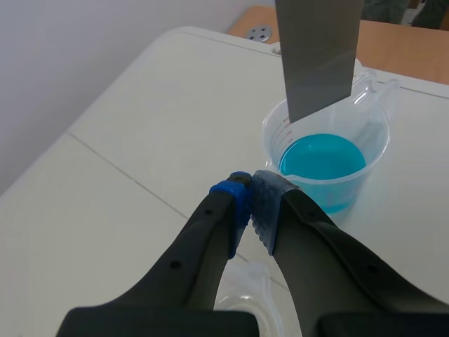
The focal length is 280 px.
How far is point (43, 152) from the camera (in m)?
0.56
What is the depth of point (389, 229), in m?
0.24
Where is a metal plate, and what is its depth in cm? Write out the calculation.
Position in the image: (261, 33)
Edge pixels: (247, 33), (271, 33)
Size in the image = 271 - 247 = 24 px
Real size ~ 6.9 cm
Depth = focal length * real size / size in the image = 280 * 6.9 / 24 = 80.5 cm
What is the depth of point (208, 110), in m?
0.37
